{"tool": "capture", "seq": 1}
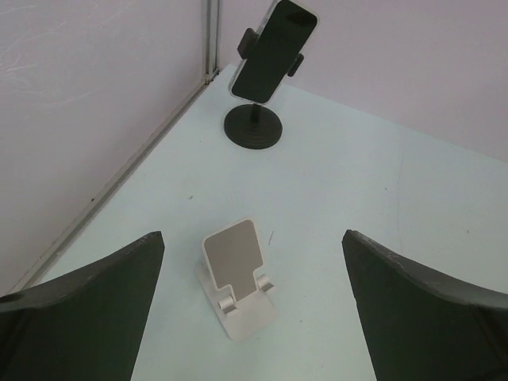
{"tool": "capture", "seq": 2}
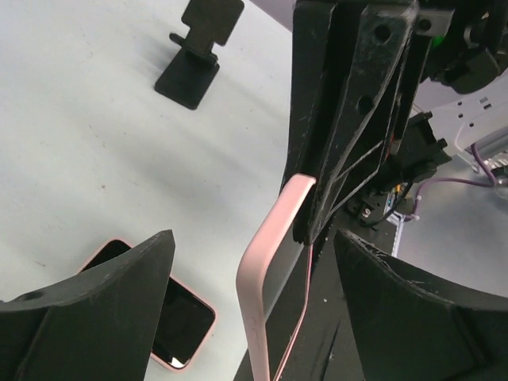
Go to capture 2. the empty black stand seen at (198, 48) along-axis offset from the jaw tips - 346 mm
